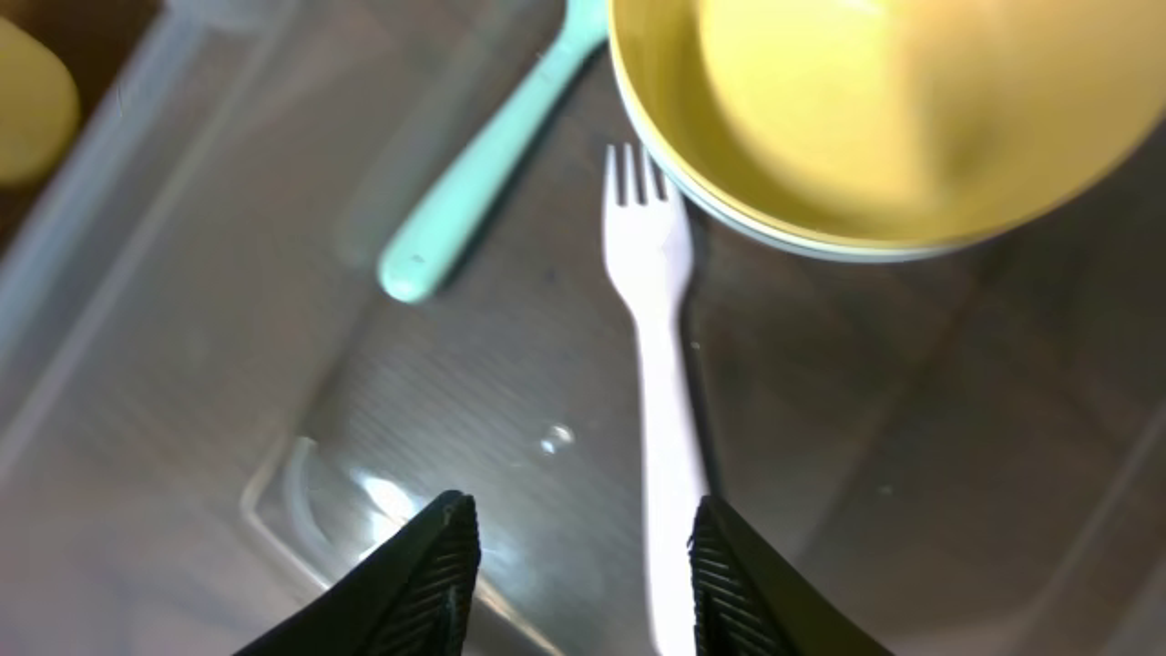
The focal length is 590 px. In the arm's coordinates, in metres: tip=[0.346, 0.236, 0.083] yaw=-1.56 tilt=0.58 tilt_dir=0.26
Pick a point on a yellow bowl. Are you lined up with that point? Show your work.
Yellow bowl: pixel (1079, 84)
Where the gripper would land: (625, 475)
Error right in the picture ≈ 0.105 m
Error up in the picture ≈ 0.092 m
Picture right, in the arm's axes = (cos(yaw), sin(yaw)) = (cos(-1.56), sin(-1.56)) = (0.011, -1.000)
Picture up, in the arm's axes = (-sin(yaw), cos(yaw)) = (1.000, 0.011)
Move = error right × picture right + error up × picture up = 0.105 × (0.011, -1.000) + 0.092 × (1.000, 0.011) = (0.093, -0.104) m
Goal = tip + move = (0.346, 0.236) + (0.093, -0.104) = (0.439, 0.132) m
Length of the move = √(0.093² + (-0.104)²) = 0.140 m
Lined up (within 0.02 m)? 0.140 ≥ 0.02, so no
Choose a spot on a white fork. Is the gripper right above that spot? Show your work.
White fork: pixel (645, 226)
Where the gripper would land: (625, 475)
Error right in the picture ≈ 0.008 m
Error up in the picture ≈ 0.075 m
Picture right, in the arm's axes = (cos(yaw), sin(yaw)) = (cos(-1.56), sin(-1.56)) = (0.011, -1.000)
Picture up, in the arm's axes = (-sin(yaw), cos(yaw)) = (1.000, 0.011)
Move = error right × picture right + error up × picture up = 0.008 × (0.011, -1.000) + 0.075 × (1.000, 0.011) = (0.075, -0.007) m
Goal = tip + move = (0.346, 0.236) + (0.075, -0.007) = (0.421, 0.229) m
Length of the move = √(0.075² + (-0.007)²) = 0.075 m
Lined up (within 0.02 m)? 0.075 ≥ 0.02, so no
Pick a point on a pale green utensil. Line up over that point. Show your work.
Pale green utensil: pixel (423, 252)
Where the gripper would land: (625, 475)
Error right in the picture ≈ -0.064 m
Error up in the picture ≈ 0.070 m
Picture right, in the arm's axes = (cos(yaw), sin(yaw)) = (cos(-1.56), sin(-1.56)) = (0.011, -1.000)
Picture up, in the arm's axes = (-sin(yaw), cos(yaw)) = (1.000, 0.011)
Move = error right × picture right + error up × picture up = -0.064 × (0.011, -1.000) + 0.070 × (1.000, 0.011) = (0.069, 0.065) m
Goal = tip + move = (0.346, 0.236) + (0.069, 0.065) = (0.415, 0.301) m
Length of the move = √(0.069² + 0.065²) = 0.095 m
Already lined up (within 0.02 m)? 0.095 ≥ 0.02, so no
